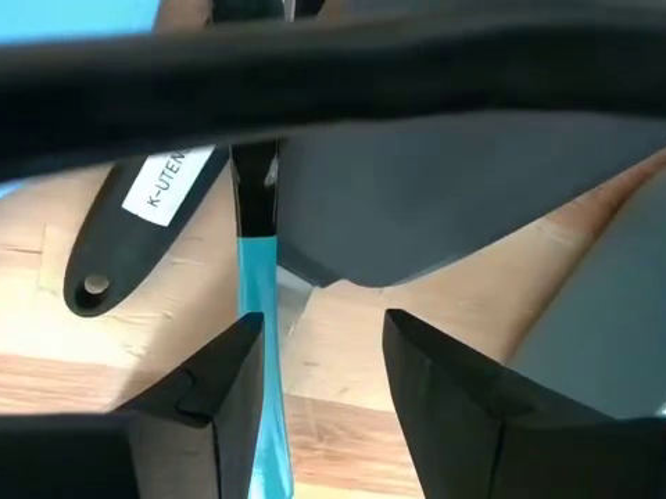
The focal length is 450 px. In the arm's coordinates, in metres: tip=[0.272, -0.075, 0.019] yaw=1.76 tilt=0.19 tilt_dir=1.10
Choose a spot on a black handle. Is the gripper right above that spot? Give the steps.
Black handle: pixel (139, 229)
Going straight down, the gripper lands at: (307, 276)
Error right in the image ≈ -0.044 m
Error up in the image ≈ 0.022 m
Image right, in the arm's axes = (cos(yaw), sin(yaw)) = (cos(1.76), sin(1.76)) = (-0.188, 0.982)
Image up, in the arm's axes = (-sin(yaw), cos(yaw)) = (-0.982, -0.188)
Move = error right × image right + error up × image up = -0.044 × (-0.188, 0.982) + 0.022 × (-0.982, -0.188) = (-0.013, -0.047) m
New position = tip + move = (0.272, -0.075) + (-0.013, -0.047) = (0.259, -0.122) m
Distance to move = √((-0.013)² + (-0.047)²) = 0.049 m
Lined up (within 0.02 m)? 0.049 ≥ 0.02, so no
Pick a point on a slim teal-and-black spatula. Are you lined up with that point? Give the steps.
Slim teal-and-black spatula: pixel (257, 277)
Going straight down, the gripper lands at: (307, 276)
Error right in the image ≈ -0.015 m
Error up in the image ≈ 0.010 m
Image right, in the arm's axes = (cos(yaw), sin(yaw)) = (cos(1.76), sin(1.76)) = (-0.188, 0.982)
Image up, in the arm's axes = (-sin(yaw), cos(yaw)) = (-0.982, -0.188)
Move = error right × image right + error up × image up = -0.015 × (-0.188, 0.982) + 0.010 × (-0.982, -0.188) = (-0.007, -0.017) m
New position = tip + move = (0.272, -0.075) + (-0.007, -0.017) = (0.265, -0.092) m
Distance to move = √((-0.007)² + (-0.017)²) = 0.018 m
Lined up (within 0.02 m)? 0.018 < 0.02, so yes
